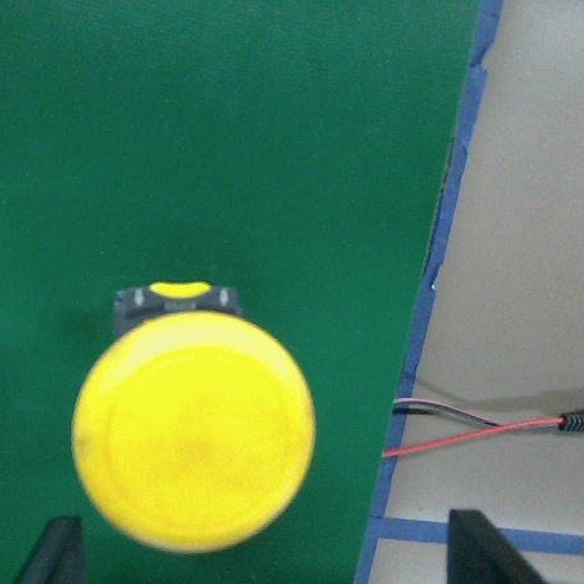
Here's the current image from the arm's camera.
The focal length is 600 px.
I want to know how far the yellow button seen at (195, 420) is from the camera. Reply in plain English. The yellow button seen at (195, 420) sits about 12.1 centimeters away.
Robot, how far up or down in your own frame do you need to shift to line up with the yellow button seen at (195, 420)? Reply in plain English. You need 3.9 centimeters up.
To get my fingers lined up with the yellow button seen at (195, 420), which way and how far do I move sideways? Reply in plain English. That's 1.6 centimeters left.
